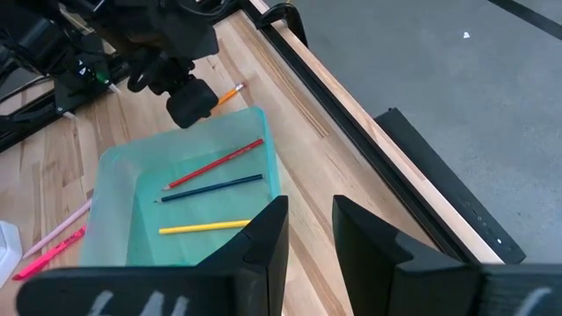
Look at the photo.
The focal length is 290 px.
Suppose the picture is drawn on a screen starting at its bottom row. Which shows up first, the red pencil at pixel <215, 164> or the yellow pencil at pixel <204, 226>?

the yellow pencil

I want to add a text label beside the dark blue pencil at pixel <211, 188> on its side facing the gripper. Should it go to the right or left of the dark blue pencil at pixel <211, 188>?

right

If a horizontal line swept up the image from its bottom edge, which would it touch first, the red pencil at pixel <215, 164> or the yellow pencil at pixel <204, 226>?

the yellow pencil

